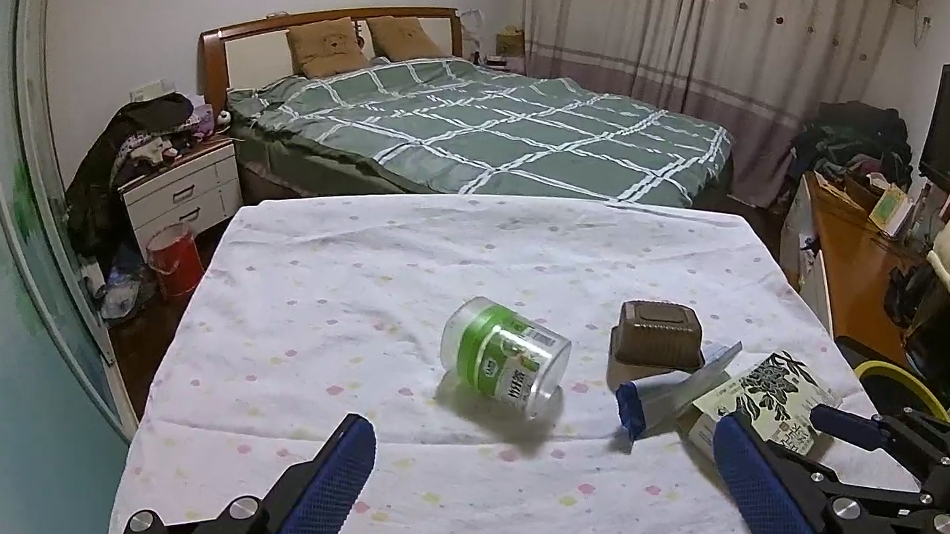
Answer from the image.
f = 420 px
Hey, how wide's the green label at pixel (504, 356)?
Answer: Roughly 51 mm
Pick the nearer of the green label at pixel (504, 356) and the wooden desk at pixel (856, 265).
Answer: The green label
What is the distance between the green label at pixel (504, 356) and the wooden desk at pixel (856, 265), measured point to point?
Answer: Roughly 1218 mm
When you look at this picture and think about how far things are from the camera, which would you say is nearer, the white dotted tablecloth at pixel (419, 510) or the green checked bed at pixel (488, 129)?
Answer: The white dotted tablecloth
